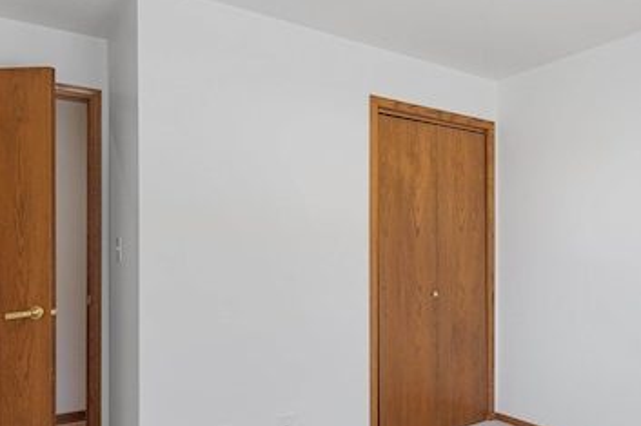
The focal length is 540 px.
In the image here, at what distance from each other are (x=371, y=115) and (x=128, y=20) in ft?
4.24

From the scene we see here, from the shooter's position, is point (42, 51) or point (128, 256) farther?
point (42, 51)

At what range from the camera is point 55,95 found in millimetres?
3137

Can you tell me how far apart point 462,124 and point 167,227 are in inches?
79.9

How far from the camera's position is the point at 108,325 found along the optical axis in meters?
3.28

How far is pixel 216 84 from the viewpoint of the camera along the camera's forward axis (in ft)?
9.17

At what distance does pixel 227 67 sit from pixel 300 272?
1.08 metres

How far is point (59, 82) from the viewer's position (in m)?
3.29

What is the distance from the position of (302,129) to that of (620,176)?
5.96ft

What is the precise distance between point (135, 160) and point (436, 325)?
201 cm

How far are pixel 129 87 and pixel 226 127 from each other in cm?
45

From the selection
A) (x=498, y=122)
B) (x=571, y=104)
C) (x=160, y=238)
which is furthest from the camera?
(x=498, y=122)

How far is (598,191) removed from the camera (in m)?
3.00

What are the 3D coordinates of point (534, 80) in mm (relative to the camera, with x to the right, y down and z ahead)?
(1432, -883, 3469)

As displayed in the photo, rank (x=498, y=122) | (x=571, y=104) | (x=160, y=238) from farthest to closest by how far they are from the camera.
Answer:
(x=498, y=122), (x=571, y=104), (x=160, y=238)

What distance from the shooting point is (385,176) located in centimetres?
332

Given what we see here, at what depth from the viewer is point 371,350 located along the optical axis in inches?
124

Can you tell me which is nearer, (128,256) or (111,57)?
(128,256)

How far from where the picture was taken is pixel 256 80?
290 centimetres

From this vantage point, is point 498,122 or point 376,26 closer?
point 376,26

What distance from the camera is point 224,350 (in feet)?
8.93

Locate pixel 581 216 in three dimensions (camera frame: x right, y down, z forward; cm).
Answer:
(161, 2, 309)

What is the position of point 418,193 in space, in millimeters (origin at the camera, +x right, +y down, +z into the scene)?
(644, -126, 3433)
